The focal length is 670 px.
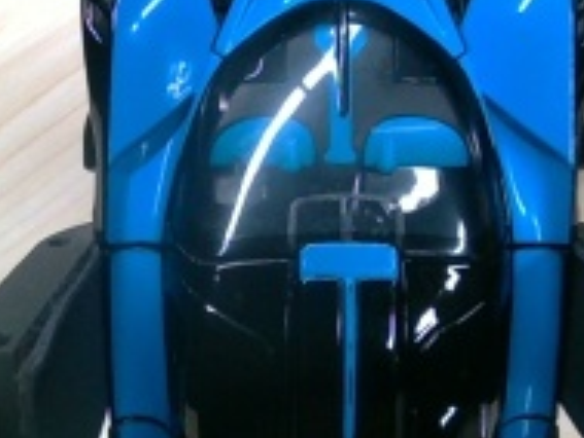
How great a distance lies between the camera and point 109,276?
0.264 feet

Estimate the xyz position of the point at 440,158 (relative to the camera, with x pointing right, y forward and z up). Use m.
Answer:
(0.017, 0.079, 0.007)

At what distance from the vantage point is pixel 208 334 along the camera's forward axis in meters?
0.076

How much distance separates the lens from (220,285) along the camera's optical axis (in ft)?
0.249

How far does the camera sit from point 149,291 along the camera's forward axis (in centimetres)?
7.9

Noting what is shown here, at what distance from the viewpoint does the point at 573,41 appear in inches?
3.24

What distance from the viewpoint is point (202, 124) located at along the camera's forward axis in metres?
0.079

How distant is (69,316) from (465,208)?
1.81 inches

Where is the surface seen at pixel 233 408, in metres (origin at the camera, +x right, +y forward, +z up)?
(-0.007, 0.075, -0.021)

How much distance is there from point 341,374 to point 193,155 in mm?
30

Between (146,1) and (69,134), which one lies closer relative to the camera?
(146,1)

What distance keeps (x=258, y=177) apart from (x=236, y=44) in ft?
0.054

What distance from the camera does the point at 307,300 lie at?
7.4 centimetres

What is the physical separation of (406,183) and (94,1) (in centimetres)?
4.4

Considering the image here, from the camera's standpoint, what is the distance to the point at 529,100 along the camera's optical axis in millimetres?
81

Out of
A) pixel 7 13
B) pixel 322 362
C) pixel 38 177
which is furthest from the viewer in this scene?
pixel 7 13

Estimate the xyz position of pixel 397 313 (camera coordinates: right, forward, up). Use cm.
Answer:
(1.1, 7.4, -1.0)

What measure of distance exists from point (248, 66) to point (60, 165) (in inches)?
5.78

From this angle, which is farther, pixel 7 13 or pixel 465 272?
pixel 7 13

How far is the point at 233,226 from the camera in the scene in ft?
0.251

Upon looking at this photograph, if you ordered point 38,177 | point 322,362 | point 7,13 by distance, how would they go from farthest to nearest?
point 7,13 > point 38,177 > point 322,362

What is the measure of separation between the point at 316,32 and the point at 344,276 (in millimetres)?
29
